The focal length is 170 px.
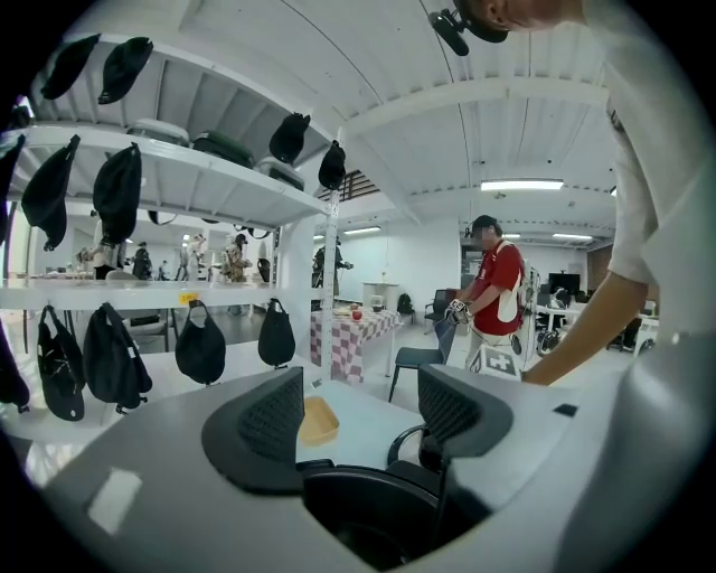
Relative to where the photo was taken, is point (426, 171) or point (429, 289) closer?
point (426, 171)

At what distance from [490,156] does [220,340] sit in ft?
10.577

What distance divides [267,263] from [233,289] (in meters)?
2.346

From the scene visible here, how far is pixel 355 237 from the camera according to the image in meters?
4.950

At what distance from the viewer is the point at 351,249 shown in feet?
16.355

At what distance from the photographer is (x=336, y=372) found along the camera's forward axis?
1.183 meters

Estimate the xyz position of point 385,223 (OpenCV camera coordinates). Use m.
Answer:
(0.695, -1.725, 4.551)

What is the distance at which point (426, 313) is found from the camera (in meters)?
3.909

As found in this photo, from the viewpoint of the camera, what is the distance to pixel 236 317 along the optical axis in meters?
2.984

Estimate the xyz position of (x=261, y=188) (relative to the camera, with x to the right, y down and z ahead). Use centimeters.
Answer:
(-37.6, -36.5, 53.6)

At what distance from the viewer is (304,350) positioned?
1.282 metres

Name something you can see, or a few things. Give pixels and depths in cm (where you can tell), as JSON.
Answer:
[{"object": "red shirt", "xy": [499, 281]}, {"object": "checked cloth", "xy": [349, 330], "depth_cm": 116.9}, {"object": "pressure cooker", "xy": [359, 514]}, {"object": "yellow tray", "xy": [318, 421], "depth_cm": 41.9}, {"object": "pale table", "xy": [364, 435], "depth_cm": 38.0}, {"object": "blue chair", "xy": [416, 359], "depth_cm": 132.0}]

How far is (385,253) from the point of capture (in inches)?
177.48

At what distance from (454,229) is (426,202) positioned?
123.7 cm

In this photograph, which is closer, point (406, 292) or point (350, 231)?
point (406, 292)

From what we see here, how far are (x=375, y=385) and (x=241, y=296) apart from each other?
1.628m

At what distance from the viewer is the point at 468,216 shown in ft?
11.732

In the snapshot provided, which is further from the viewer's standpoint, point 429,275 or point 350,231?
point 350,231
